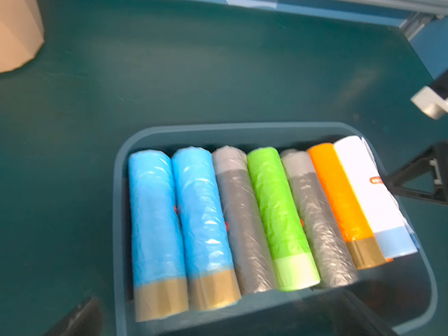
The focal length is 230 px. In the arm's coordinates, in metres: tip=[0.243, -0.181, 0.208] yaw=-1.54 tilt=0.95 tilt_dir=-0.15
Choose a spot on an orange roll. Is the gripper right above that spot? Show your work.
Orange roll: pixel (363, 247)
Where the gripper would land: (181, 293)
Offset right in the image: about 0.195 m
Offset up in the image: about 0.040 m
Image right, in the arm's axes = (cos(yaw), sin(yaw)) = (cos(-1.54), sin(-1.54)) = (0.031, -1.000)
Image up, in the arm's axes = (-sin(yaw), cos(yaw)) = (1.000, 0.031)
Move = offset right * image right + offset up * image up = 0.195 * (0.031, -1.000) + 0.040 * (1.000, 0.031) = (0.046, -0.194) m
Goal = tip + move = (0.243, -0.181) + (0.046, -0.194) = (0.289, -0.375) m
Distance to move = sqrt(0.046^2 + (-0.194)^2) = 0.199 m
Lined up (within 0.02 m)? 0.199 >= 0.02, so no
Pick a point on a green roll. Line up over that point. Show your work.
Green roll: pixel (295, 267)
Where the gripper would land: (181, 293)
Offset right in the image: about 0.111 m
Offset up in the image: about 0.020 m
Image right, in the arm's axes = (cos(yaw), sin(yaw)) = (cos(-1.54), sin(-1.54)) = (0.031, -1.000)
Image up, in the arm's axes = (-sin(yaw), cos(yaw)) = (1.000, 0.031)
Move = offset right * image right + offset up * image up = 0.111 * (0.031, -1.000) + 0.020 * (1.000, 0.031) = (0.023, -0.110) m
Goal = tip + move = (0.243, -0.181) + (0.023, -0.110) = (0.266, -0.291) m
Distance to move = sqrt(0.023^2 + (-0.110)^2) = 0.112 m
Already lined up (within 0.02 m)? 0.112 >= 0.02, so no
